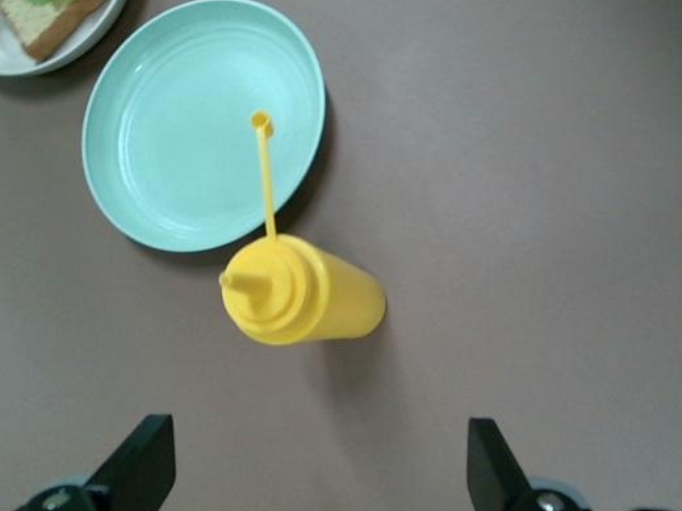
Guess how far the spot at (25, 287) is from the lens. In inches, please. The depth of the spot at (25, 287) is 16.8 inches.
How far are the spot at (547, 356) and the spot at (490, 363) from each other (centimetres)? As the crow flies, the spot at (547, 356) to the spot at (490, 363) is 3.5 centimetres.
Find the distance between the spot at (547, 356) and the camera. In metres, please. The spot at (547, 356) lies at roughly 0.314 metres from the camera.
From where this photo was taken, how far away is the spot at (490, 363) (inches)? The distance from the camera to the spot at (490, 363) is 12.7 inches.
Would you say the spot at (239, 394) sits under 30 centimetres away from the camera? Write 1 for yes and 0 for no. 0
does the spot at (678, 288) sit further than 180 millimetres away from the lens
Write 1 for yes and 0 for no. 1
